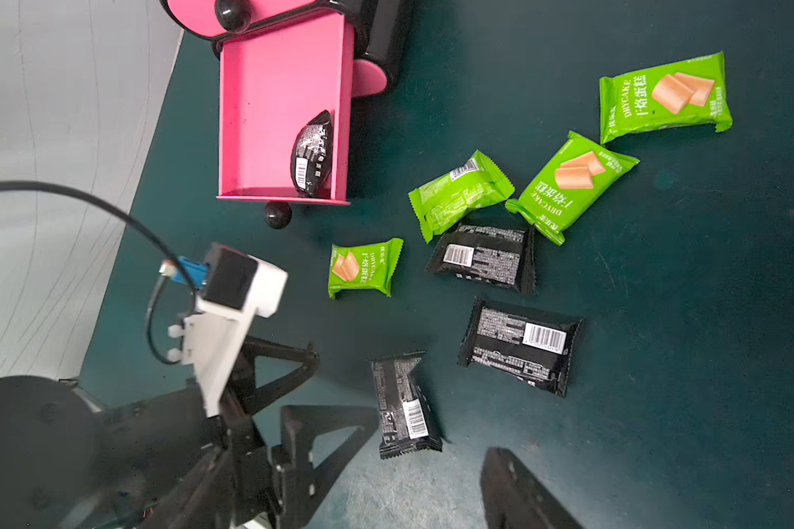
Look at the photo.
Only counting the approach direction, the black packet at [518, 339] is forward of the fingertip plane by 0.16 metres.
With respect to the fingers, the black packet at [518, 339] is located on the right.
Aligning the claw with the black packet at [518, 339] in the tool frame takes 0.13 metres to the right and 0.08 metres down.
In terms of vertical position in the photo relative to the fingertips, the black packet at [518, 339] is further up.
